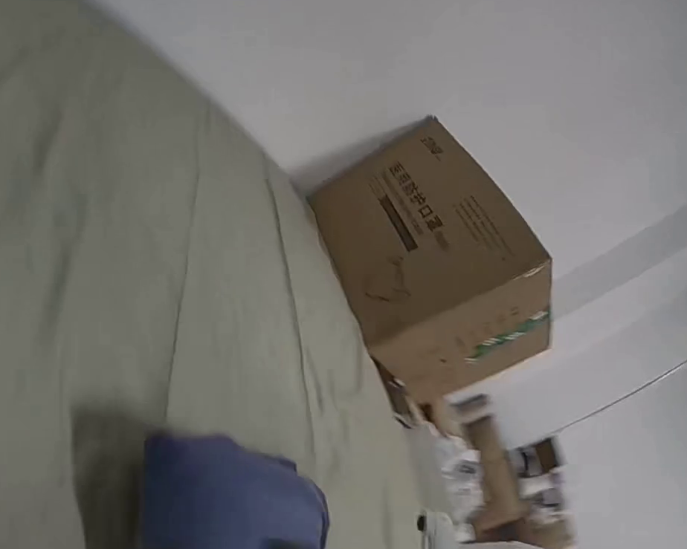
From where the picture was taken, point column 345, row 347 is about 31.6 inches away.
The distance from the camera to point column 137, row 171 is 16.3 inches.
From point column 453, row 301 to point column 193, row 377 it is 30.7 inches.
